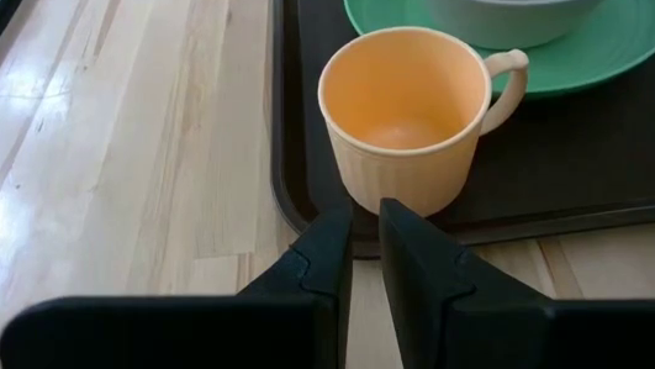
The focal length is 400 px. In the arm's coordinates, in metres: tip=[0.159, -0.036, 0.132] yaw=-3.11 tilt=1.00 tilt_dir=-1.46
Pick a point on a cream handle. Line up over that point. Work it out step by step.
Cream handle: at (505, 62)
Spot straight below the gripper: (382, 333)
Offset right in the image ~ 0.075 m
Offset up in the image ~ 0.116 m
Image right, in the arm's axes = (cos(yaw), sin(yaw)) = (cos(-3.11), sin(-3.11)) = (-1.000, -0.032)
Image up, in the arm's axes = (-sin(yaw), cos(yaw)) = (0.032, -1.000)
Move = offset right * image right + offset up * image up = 0.075 * (-1.000, -0.032) + 0.116 * (0.032, -1.000) = (-0.071, -0.118) m
Target = tip + move = (0.159, -0.036) + (-0.071, -0.118) = (0.088, -0.154) m
Distance to move = sqrt((-0.071)**2 + (-0.118)**2) = 0.138 m
Lined up before moving (within 0.02 m)? 0.138 >= 0.02, so no
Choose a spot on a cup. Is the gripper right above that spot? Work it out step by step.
Cup: at (406, 79)
Spot straight below the gripper: (382, 333)
Offset right in the image ~ 0.024 m
Offset up in the image ~ 0.128 m
Image right, in the arm's axes = (cos(yaw), sin(yaw)) = (cos(-3.11), sin(-3.11)) = (-1.000, -0.032)
Image up, in the arm's axes = (-sin(yaw), cos(yaw)) = (0.032, -1.000)
Move = offset right * image right + offset up * image up = 0.024 * (-1.000, -0.032) + 0.128 * (0.032, -1.000) = (-0.020, -0.129) m
Target = tip + move = (0.159, -0.036) + (-0.020, -0.129) = (0.139, -0.165) m
Distance to move = sqrt((-0.020)**2 + (-0.129)**2) = 0.131 m
Lined up (within 0.02 m)? 0.131 >= 0.02, so no
